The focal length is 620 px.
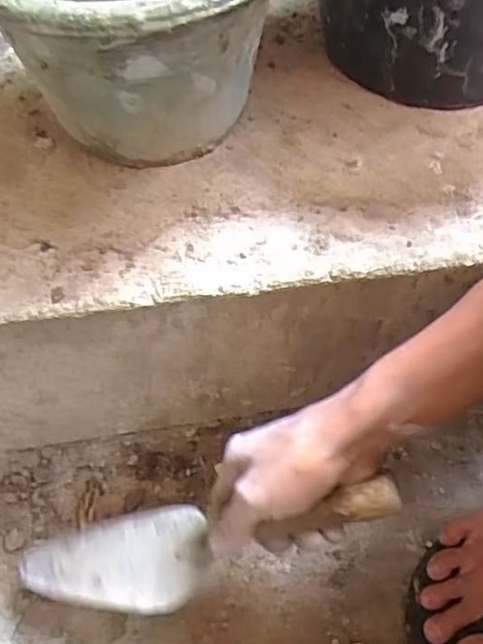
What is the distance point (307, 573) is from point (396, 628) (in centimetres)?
8.5

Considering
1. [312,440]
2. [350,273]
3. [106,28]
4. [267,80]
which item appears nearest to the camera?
[106,28]

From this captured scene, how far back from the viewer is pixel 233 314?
46.2cm

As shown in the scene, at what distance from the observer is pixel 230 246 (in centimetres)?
46.2

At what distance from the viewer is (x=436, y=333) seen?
0.404 meters

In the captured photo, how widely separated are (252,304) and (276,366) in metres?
0.097

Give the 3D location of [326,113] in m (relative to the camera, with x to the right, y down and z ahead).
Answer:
(0.074, -0.182, 0.533)

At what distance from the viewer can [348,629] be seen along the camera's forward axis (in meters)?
0.524

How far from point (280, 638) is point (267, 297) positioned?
0.288m

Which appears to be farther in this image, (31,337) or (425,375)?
(31,337)

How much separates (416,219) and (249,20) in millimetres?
190

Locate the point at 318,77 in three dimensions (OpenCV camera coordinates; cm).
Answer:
(7.3, -23.0, 57.4)

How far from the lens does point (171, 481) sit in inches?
23.68

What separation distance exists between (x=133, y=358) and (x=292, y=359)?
0.431 ft

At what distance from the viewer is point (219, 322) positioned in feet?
1.535

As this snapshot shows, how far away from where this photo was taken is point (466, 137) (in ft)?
1.704

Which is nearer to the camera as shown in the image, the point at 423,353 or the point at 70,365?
the point at 423,353

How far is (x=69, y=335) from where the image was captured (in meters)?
0.455

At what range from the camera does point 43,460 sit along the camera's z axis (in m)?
0.597

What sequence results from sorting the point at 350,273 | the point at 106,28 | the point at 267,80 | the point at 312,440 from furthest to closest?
the point at 267,80
the point at 350,273
the point at 312,440
the point at 106,28

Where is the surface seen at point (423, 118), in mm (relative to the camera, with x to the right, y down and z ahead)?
(159, -179, 529)

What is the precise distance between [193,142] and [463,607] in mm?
432

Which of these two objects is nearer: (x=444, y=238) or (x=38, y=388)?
(x=444, y=238)
